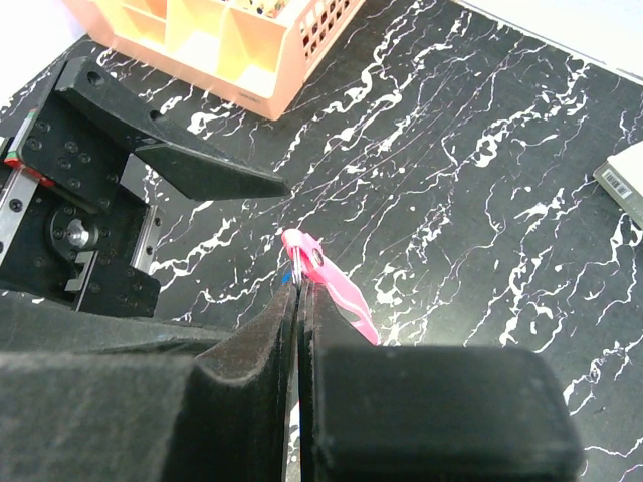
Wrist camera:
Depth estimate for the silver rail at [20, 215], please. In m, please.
0.171 meters

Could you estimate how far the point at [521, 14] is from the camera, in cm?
50.3 centimeters

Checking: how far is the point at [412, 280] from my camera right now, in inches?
15.7 inches

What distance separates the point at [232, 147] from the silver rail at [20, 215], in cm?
32.5 centimeters

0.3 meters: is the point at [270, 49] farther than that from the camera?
Yes

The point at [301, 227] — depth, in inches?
17.0 inches

